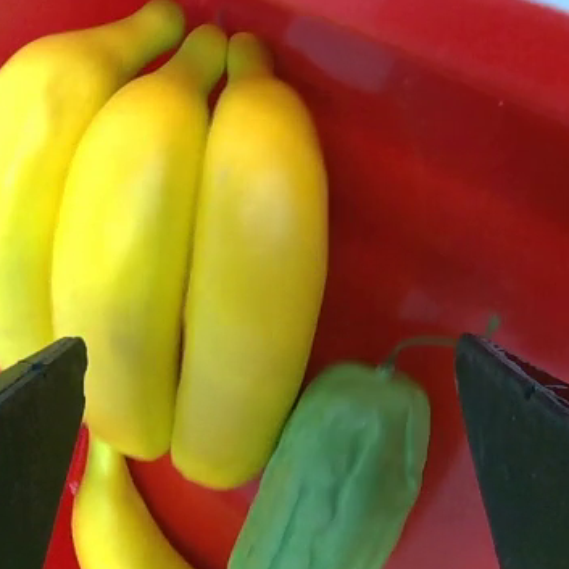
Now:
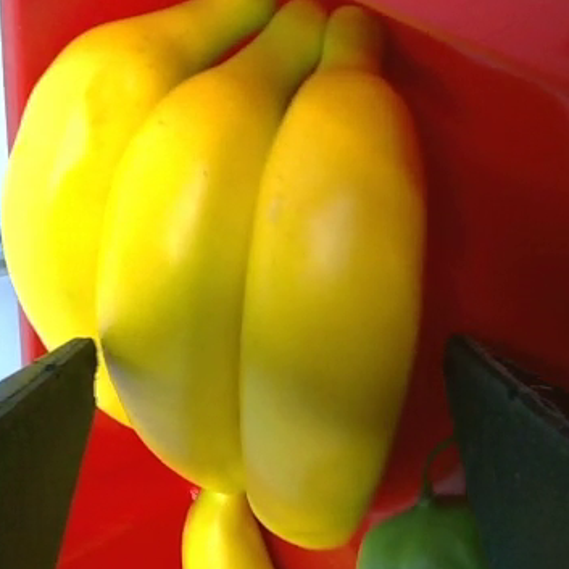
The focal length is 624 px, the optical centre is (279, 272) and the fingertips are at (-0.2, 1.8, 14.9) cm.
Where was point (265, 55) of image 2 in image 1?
[190, 64]
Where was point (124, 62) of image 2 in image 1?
[77, 64]
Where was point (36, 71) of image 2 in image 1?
out of view
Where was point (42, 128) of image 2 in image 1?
out of view
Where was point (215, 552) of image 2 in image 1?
[108, 521]
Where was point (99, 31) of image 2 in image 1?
[44, 41]
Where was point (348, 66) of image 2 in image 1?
[256, 75]
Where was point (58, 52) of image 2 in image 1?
[8, 57]
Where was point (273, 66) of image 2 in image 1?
[198, 73]
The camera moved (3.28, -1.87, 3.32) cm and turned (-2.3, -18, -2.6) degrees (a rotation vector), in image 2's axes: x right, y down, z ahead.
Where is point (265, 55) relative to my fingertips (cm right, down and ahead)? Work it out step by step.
In image 1: (190, 64)
Lens distortion: small
With the camera's turn undone = (190, 64) rotated by (2.3, 18, 2.6) degrees = (398, 35)
Shift in x = 398 - 265 = 133 px
Pixels from centre = 398 - 279 = 119 px
Depth = (focal length × move right - pixels from centre × move ahead) / shift = (624 × 3.28 - 119 × 3.32) / 133 = (2046.72 - 395.08) / 133 = 1651.64 / 133 = 12.4 cm
Right of the camera = (x - centre x) × depth / focal length = (265 - 279) × 12.4 / 624 = -0.3 cm
Down from the camera = (y - centre y) × depth / focal length = (55 - 272) × 12.4 / 624 = -4.3 cm
Offset = (right, down, depth) - fingertips = (-0.3, -4.3, 12.4) - (-0.2, 1.8, 14.9) = (-0.1, -6.1, -2.5) cm
If I closed now, would that point be between the fingertips? no
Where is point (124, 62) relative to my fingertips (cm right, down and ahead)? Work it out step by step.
In image 1: (77, 64)
Lens distortion: small
With the camera's turn undone = (77, 64) rotated by (2.3, 18, 2.6) degrees = (288, 42)
Shift in x = 288 - 124 = 164 px
Pixels from centre = 288 - 279 = 9 px
Depth = (focal length × move right - pixels from centre × move ahead) / shift = (624 × 3.28 - 9 × 3.32) / 164 = (2046.72 - 29.88) / 164 = 2016.84 / 164 = 12.3 cm
Right of the camera = (x - centre x) × depth / focal length = (124 - 279) × 12.3 / 624 = -3.1 cm
Down from the camera = (y - centre y) × depth / focal length = (62 - 272) × 12.3 / 624 = -4.1 cm
Offset = (right, down, depth) - fingertips = (-3.1, -4.1, 12.3) - (-0.2, 1.8, 14.9) = (-2.9, -5.9, -2.6) cm
If I closed now, would that point be between the fingertips? no
